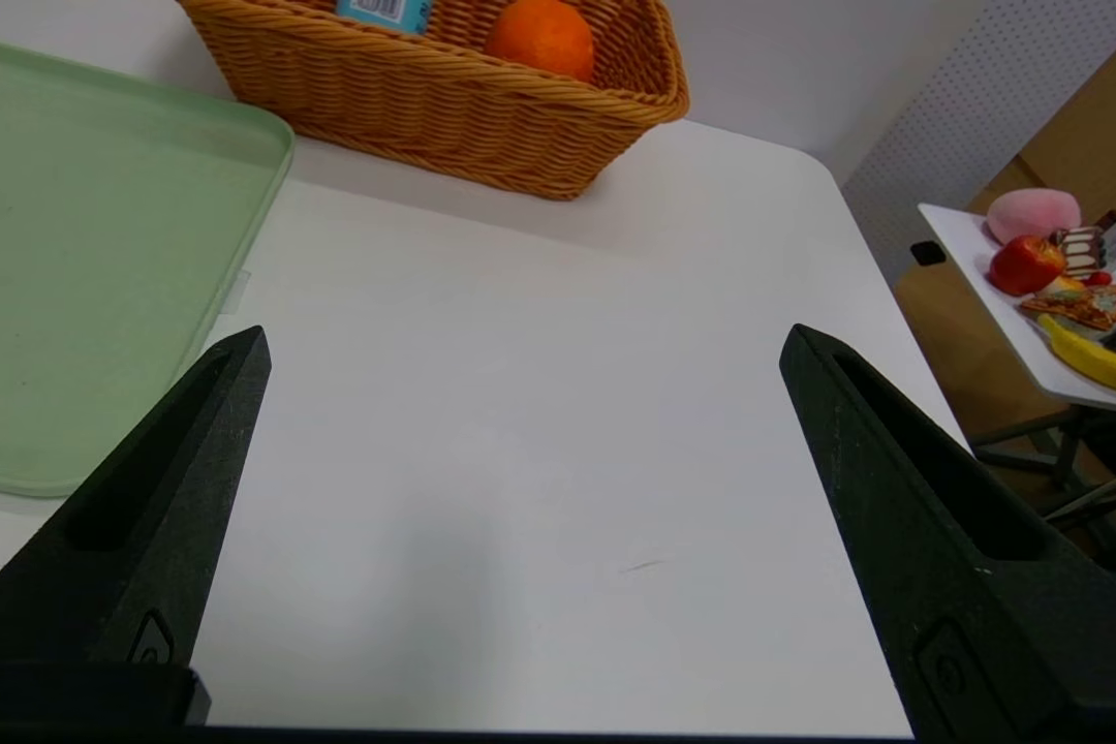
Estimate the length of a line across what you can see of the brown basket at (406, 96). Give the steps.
Physical size ~ 26.2 cm
Opposite edges: (240, 99), (687, 99)
Apparent size = 687 - 240 = 447 px
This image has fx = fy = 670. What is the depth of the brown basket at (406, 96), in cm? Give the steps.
Depth = focal length * physical size / apparent size = 670 * 26.2 / 447 = 39.3 cm
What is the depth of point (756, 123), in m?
0.561
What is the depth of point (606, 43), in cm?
49.0
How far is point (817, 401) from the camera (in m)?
0.117
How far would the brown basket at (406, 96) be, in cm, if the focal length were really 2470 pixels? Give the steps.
Depth = focal length * physical size / apparent size = 2470 * 26.2 / 447 = 144.8 cm
